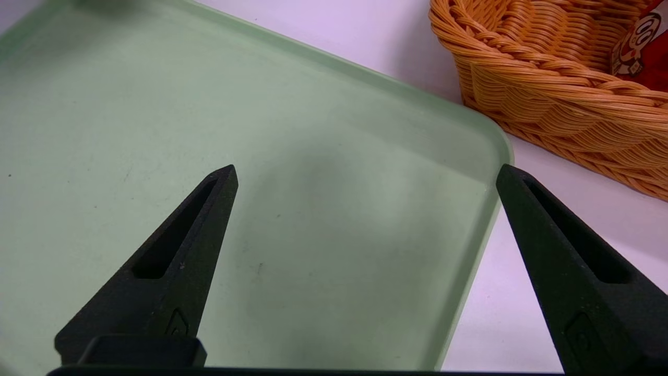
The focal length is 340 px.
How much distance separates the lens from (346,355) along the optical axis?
0.586ft

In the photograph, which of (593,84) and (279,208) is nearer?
(593,84)

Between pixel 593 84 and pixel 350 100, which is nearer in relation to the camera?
pixel 593 84

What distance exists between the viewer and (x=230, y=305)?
0.622 ft

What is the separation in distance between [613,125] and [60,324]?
1.020ft

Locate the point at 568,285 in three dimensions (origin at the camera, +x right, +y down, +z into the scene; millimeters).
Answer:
(53, 22, 77)

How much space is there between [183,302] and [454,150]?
7.70 inches

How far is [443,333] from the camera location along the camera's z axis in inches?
6.97

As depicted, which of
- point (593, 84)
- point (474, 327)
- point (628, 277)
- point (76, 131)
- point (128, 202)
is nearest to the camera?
point (628, 277)

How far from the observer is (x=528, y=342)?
18.4cm

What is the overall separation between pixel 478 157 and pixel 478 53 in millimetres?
86

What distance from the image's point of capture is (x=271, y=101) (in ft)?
0.806

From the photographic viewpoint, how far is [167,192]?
218 millimetres

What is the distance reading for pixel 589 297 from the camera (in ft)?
0.227

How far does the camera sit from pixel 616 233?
0.209 m

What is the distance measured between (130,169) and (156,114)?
0.151 feet

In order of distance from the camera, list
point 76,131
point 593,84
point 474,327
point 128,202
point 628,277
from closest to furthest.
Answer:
1. point 628,277
2. point 593,84
3. point 474,327
4. point 128,202
5. point 76,131

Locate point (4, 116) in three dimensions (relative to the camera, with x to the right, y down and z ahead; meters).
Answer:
(-0.240, -0.054, 0.243)

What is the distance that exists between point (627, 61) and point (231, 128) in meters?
0.264

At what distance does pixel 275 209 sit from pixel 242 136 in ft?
0.199

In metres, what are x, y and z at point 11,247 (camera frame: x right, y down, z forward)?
(-0.198, 0.035, 0.205)

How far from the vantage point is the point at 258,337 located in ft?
0.600

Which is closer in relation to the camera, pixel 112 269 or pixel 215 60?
pixel 112 269
